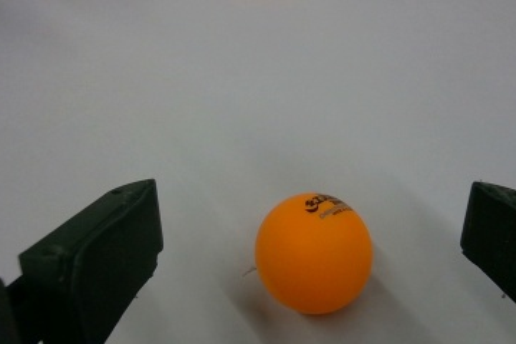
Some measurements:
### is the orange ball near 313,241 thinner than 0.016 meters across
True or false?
false

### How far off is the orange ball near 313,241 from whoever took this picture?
I'd say 0.088 meters.

